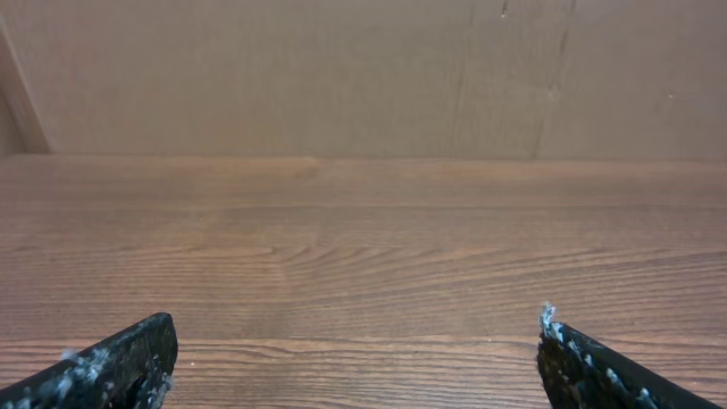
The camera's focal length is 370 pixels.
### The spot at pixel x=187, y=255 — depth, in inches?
about 15.3 inches

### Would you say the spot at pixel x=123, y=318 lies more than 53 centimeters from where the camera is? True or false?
false

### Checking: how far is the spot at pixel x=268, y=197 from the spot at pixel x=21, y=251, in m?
about 0.268 meters

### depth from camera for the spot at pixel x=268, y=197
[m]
about 0.501 meters

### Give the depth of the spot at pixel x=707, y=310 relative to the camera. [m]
about 0.333 meters

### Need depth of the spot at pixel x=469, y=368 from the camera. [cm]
about 27.8 centimeters

